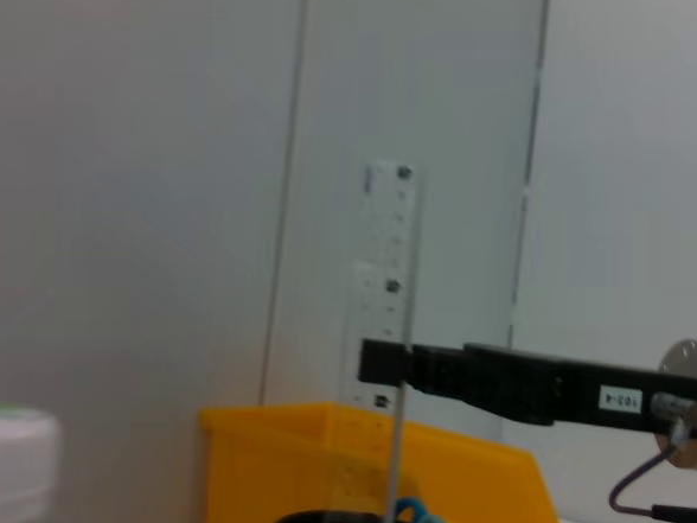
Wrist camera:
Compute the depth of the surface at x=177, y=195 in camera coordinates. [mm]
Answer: That's 478 mm.
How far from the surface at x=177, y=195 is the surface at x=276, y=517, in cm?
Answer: The distance is about 21.8 cm.
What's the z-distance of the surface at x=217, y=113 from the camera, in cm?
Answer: The depth is 49.8 cm.
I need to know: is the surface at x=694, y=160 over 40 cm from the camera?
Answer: yes
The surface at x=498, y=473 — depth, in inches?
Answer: 19.5 in, roughly.
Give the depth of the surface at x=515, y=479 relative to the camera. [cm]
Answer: The camera is 48.8 cm from the surface at x=515, y=479.
